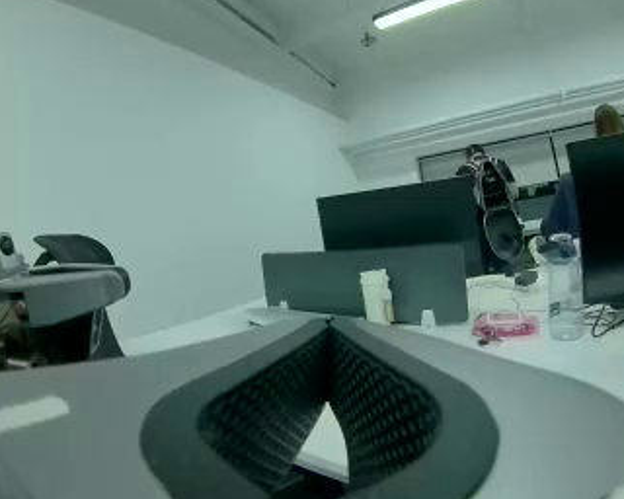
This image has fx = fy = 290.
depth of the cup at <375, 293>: 0.893 m
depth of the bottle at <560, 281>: 0.575 m
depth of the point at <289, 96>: 2.969 m
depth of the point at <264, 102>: 2.651 m
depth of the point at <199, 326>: 1.238 m
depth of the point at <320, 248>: 3.090 m
